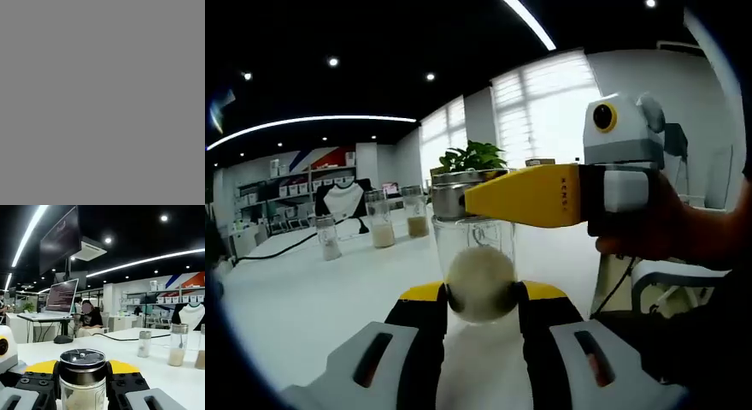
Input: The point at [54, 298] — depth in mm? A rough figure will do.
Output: Approximately 893 mm
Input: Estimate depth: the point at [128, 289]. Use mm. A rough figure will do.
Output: Approximately 5855 mm
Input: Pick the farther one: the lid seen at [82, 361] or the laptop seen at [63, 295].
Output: The laptop
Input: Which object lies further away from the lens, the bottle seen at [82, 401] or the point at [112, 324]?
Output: The point at [112, 324]
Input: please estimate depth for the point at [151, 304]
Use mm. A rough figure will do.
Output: Approximately 3702 mm
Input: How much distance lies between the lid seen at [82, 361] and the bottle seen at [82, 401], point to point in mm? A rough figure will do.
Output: Approximately 38 mm
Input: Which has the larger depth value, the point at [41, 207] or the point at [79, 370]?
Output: The point at [41, 207]
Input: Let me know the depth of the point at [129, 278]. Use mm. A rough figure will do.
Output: Approximately 5851 mm
